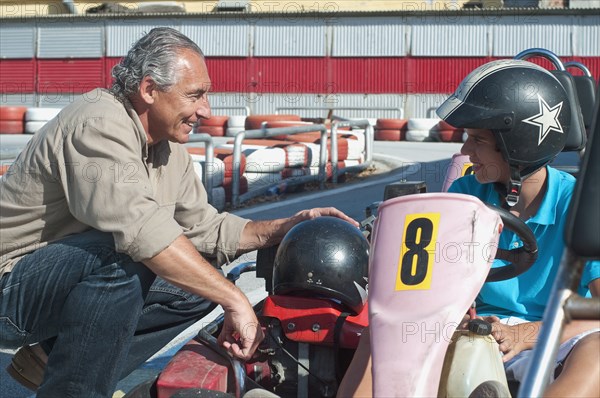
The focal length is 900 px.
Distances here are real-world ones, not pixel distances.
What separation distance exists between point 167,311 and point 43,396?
0.56 m

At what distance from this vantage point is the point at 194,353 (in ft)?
9.10

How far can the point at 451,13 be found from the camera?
2869cm

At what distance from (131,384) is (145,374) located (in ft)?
0.38

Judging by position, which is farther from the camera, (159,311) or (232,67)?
(232,67)

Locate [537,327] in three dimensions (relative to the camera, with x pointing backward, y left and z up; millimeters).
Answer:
(-2568, -676, -366)

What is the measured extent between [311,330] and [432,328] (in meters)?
0.59

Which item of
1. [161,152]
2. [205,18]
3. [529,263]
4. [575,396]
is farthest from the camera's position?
[205,18]

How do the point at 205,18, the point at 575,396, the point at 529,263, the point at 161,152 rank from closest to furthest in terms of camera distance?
the point at 575,396 < the point at 529,263 < the point at 161,152 < the point at 205,18

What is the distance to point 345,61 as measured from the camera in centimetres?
2992

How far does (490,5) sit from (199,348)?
30.9 meters

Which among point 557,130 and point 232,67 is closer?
point 557,130

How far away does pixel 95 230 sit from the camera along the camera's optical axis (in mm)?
2893

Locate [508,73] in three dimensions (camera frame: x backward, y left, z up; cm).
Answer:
(-286, -66, 40)

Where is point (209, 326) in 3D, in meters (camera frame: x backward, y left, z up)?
(-2.92, 0.29, -0.41)

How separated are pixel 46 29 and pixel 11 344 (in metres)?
31.4

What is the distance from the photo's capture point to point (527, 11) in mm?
28047

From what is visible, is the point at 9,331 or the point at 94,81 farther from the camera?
the point at 94,81

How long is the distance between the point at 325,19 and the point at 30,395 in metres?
27.0

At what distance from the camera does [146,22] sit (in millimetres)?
31172

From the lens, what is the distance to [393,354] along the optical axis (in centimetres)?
212

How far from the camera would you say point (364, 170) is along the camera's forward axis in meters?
13.0

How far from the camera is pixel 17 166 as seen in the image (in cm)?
299
